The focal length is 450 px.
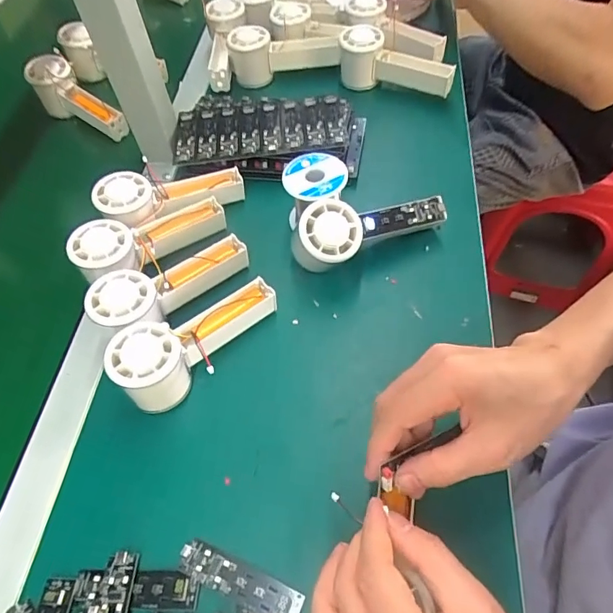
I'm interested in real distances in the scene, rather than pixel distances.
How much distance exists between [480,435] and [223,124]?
44.7 centimetres

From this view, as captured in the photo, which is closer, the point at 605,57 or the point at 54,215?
the point at 605,57

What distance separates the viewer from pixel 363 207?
0.666 meters

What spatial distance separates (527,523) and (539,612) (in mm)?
68

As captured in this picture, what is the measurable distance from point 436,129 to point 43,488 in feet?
1.937

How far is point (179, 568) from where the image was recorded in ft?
1.054

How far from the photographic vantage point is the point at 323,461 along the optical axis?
36.9 centimetres

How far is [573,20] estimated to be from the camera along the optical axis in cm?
53.0

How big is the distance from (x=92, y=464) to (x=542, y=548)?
0.390m

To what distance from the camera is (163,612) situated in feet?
1.008

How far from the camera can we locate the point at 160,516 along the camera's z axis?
34.4 cm

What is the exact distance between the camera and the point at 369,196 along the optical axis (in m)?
0.659

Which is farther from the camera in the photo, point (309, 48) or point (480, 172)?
point (480, 172)

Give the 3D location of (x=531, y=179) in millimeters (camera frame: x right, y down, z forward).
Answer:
(403, -228, 810)

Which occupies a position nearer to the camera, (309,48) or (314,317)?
(314,317)

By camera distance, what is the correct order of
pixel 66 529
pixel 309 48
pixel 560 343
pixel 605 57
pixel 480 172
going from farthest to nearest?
pixel 480 172 → pixel 309 48 → pixel 605 57 → pixel 66 529 → pixel 560 343

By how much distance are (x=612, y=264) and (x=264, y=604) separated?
1071 millimetres

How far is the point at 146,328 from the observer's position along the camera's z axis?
364mm

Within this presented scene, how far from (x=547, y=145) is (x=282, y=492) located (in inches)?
29.53

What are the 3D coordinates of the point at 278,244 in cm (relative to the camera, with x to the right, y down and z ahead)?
(-3.3, -7.4, 54.4)

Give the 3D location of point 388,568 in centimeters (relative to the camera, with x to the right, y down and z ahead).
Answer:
(4.2, 13.4, 23.1)

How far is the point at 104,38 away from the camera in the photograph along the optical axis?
42.8 centimetres

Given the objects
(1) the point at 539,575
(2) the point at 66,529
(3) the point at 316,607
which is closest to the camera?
(3) the point at 316,607
